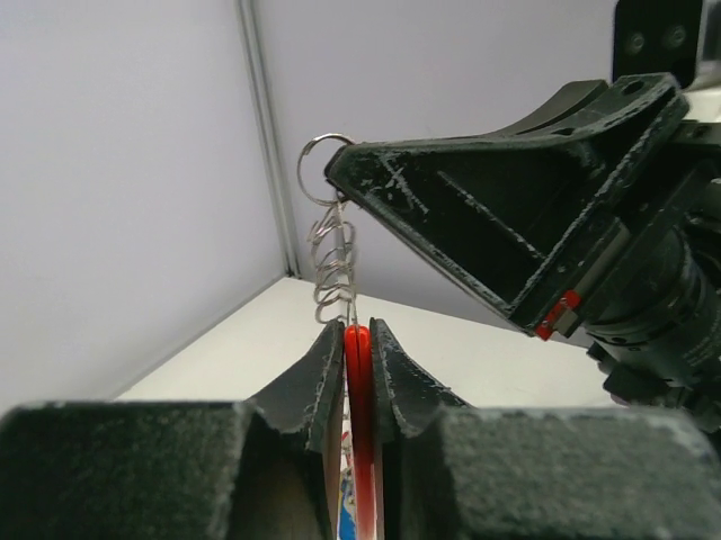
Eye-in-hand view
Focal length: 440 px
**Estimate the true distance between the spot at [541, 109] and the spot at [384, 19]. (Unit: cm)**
60.1 centimeters

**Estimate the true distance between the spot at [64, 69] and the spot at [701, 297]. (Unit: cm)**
73.2 centimeters

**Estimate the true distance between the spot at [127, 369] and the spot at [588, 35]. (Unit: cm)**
84.8 centimeters

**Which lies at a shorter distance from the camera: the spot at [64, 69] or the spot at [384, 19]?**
the spot at [64, 69]

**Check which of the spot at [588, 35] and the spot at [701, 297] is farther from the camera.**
the spot at [588, 35]

